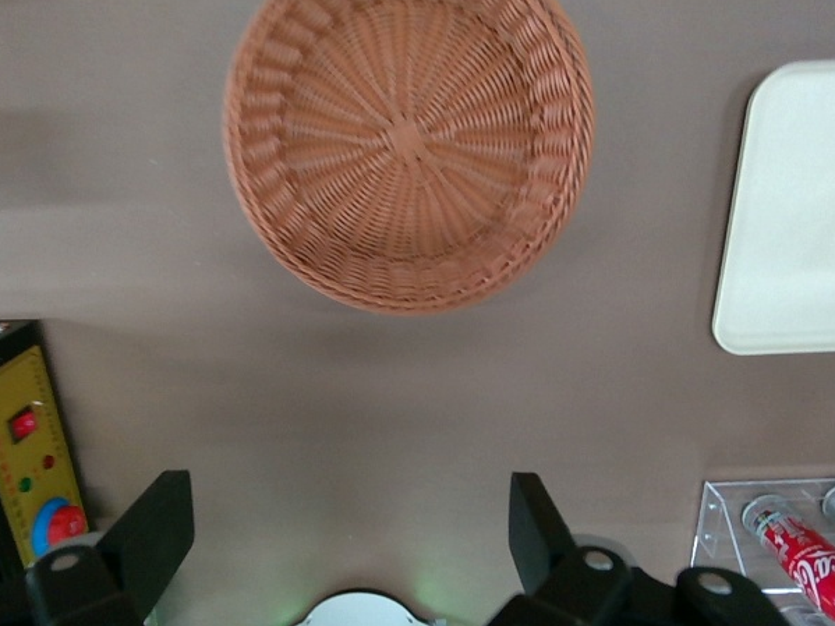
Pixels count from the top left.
how far is the basket weave off the gripper centerline, left or right?

2.6 centimetres right

I want to point straight at the basket weave. In my camera view, up or down?

Up

25 centimetres forward along the gripper axis — would that still leave it short of the basket weave? (yes/no)

Yes

